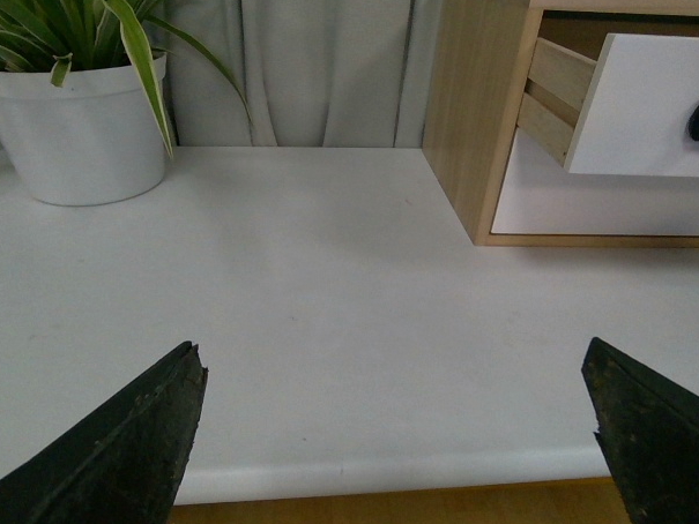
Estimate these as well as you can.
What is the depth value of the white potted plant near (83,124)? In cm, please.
approximately 42.9 centimetres
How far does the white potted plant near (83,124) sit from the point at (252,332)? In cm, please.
approximately 27.5 centimetres
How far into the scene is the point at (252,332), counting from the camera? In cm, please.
approximately 32.9 centimetres
